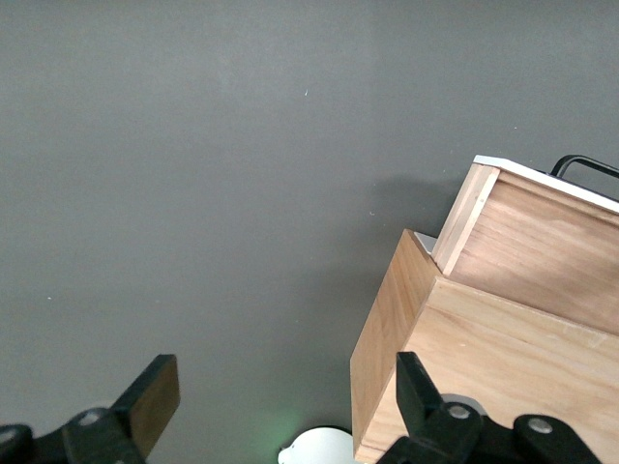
Of the surface at x=166, y=293 and the surface at x=298, y=131, the one with the larger depth is the surface at x=166, y=293.
The segment joining the surface at x=166, y=293 and the surface at x=287, y=135 has a length of 34.6 centimeters.
Along the camera's viewing axis, the surface at x=59, y=36 is 54.9 centimeters out.
Of the surface at x=287, y=135 and the surface at x=43, y=255, the more remote from the camera is the surface at x=43, y=255.
